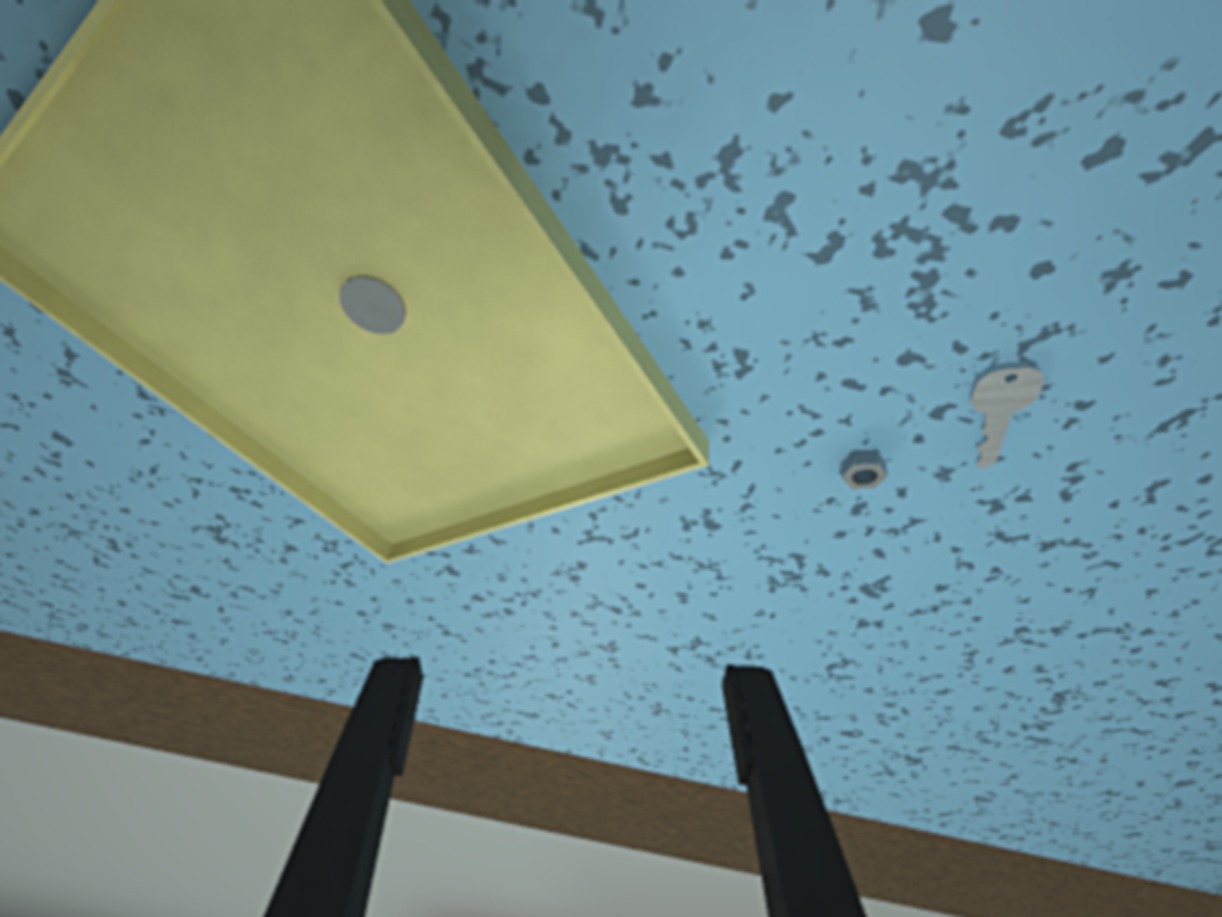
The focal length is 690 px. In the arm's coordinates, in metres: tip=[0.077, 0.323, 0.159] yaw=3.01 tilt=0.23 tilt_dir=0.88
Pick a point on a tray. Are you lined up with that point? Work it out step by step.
Tray: at (249, 234)
Spot straight below the gripper: (649, 182)
Error right in the picture ~ -0.141 m
Error up in the picture ~ -0.029 m
Picture right, in the arm's axes = (cos(yaw), sin(yaw)) = (cos(3.01), sin(3.01)) = (-0.991, 0.131)
Picture up, in the arm's axes = (-sin(yaw), cos(yaw)) = (-0.131, -0.991)
Move = error right * picture right + error up * picture up = -0.141 * (-0.991, 0.131) + (-0.029) * (-0.131, -0.991) = (0.144, 0.010) m
New position = tip + move = (0.077, 0.323) + (0.144, 0.010) = (0.221, 0.333) m
Distance to move = sqrt(0.144**2 + 0.010**2) = 0.144 m
Lined up (within 0.02 m)? 0.144 >= 0.02, so no
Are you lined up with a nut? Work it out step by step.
Nut: at (864, 470)
Spot straight below the gripper: (649, 182)
Error right in the picture ~ 0.106 m
Error up in the picture ~ -0.119 m
Picture right, in the arm's axes = (cos(yaw), sin(yaw)) = (cos(3.01), sin(3.01)) = (-0.991, 0.131)
Picture up, in the arm's axes = (-sin(yaw), cos(yaw)) = (-0.131, -0.991)
Move = error right * picture right + error up * picture up = 0.106 * (-0.991, 0.131) + (-0.119) * (-0.131, -0.991) = (-0.089, 0.132) m
New position = tip + move = (0.077, 0.323) + (-0.089, 0.132) = (-0.012, 0.455) m
Distance to move = sqrt((-0.089)**2 + 0.132**2) = 0.159 m
Lined up (within 0.02 m)? 0.159 >= 0.02, so no
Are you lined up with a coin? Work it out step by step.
Coin: at (373, 303)
Spot straight below the gripper: (649, 182)
Error right in the picture ~ -0.100 m
Error up in the picture ~ -0.053 m
Picture right, in the arm's axes = (cos(yaw), sin(yaw)) = (cos(3.01), sin(3.01)) = (-0.991, 0.131)
Picture up, in the arm's axes = (-sin(yaw), cos(yaw)) = (-0.131, -0.991)
Move = error right * picture right + error up * picture up = -0.100 * (-0.991, 0.131) + (-0.053) * (-0.131, -0.991) = (0.106, 0.039) m
New position = tip + move = (0.077, 0.323) + (0.106, 0.039) = (0.183, 0.362) m
Distance to move = sqrt(0.106**2 + 0.039**2) = 0.113 m
Lined up (within 0.02 m)? 0.113 >= 0.02, so no
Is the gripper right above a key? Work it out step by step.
Key: at (1002, 403)
Spot straight below the gripper: (649, 182)
Error right in the picture ~ 0.141 m
Error up in the picture ~ -0.071 m
Picture right, in the arm's axes = (cos(yaw), sin(yaw)) = (cos(3.01), sin(3.01)) = (-0.991, 0.131)
Picture up, in the arm's axes = (-sin(yaw), cos(yaw)) = (-0.131, -0.991)
Move = error right * picture right + error up * picture up = 0.141 * (-0.991, 0.131) + (-0.071) * (-0.131, -0.991) = (-0.130, 0.089) m
New position = tip + move = (0.077, 0.323) + (-0.130, 0.089) = (-0.053, 0.412) m
Distance to move = sqrt((-0.130)**2 + 0.089**2) = 0.158 m
Lined up (within 0.02 m)? 0.158 >= 0.02, so no
